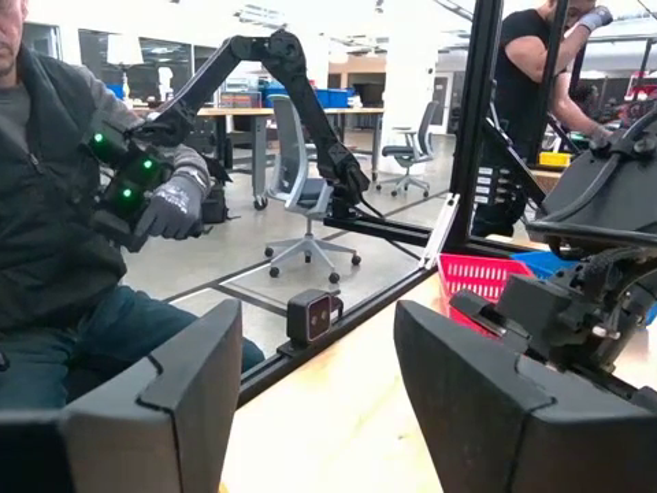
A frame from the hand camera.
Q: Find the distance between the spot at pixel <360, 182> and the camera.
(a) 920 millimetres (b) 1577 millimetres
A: (a)
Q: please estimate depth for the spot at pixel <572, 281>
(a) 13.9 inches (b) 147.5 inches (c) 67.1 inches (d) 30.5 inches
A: (a)
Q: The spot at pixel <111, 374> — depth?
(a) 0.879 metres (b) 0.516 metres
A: (a)
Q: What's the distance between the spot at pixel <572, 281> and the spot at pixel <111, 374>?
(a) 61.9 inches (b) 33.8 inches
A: (b)
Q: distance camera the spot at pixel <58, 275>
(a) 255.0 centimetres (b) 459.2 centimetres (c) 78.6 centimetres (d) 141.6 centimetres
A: (c)
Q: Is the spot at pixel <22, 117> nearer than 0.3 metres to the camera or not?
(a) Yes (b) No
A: (b)
